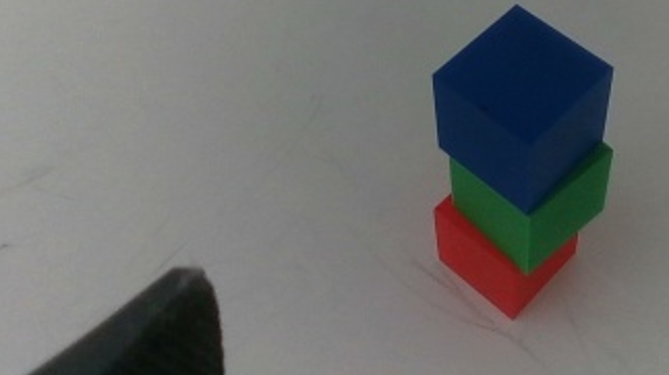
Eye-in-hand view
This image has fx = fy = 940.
| distance from fingertips to the blue cube near (522, 90) | 226 mm |
| remaining TCP advance to the green cube near (531, 235) | 236 mm |
| sideways move to the green cube near (531, 235) | right: 23 mm |
